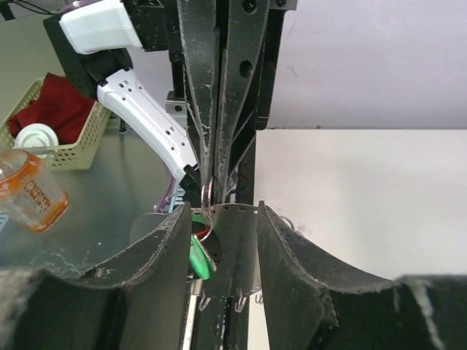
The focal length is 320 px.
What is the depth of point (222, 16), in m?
0.177
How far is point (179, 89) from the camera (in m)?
0.229
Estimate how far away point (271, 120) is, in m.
0.820
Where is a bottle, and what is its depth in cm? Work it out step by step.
Pixel: (20, 191)
Edges: (0, 207), (43, 160)
Apparent span = sqrt((43 - 0)^2 + (207 - 160)^2) = 64 px
True span: about 10.3 cm
Distance = focal length * true span / apparent span = 320 * 10.3 / 64 = 51.5 cm
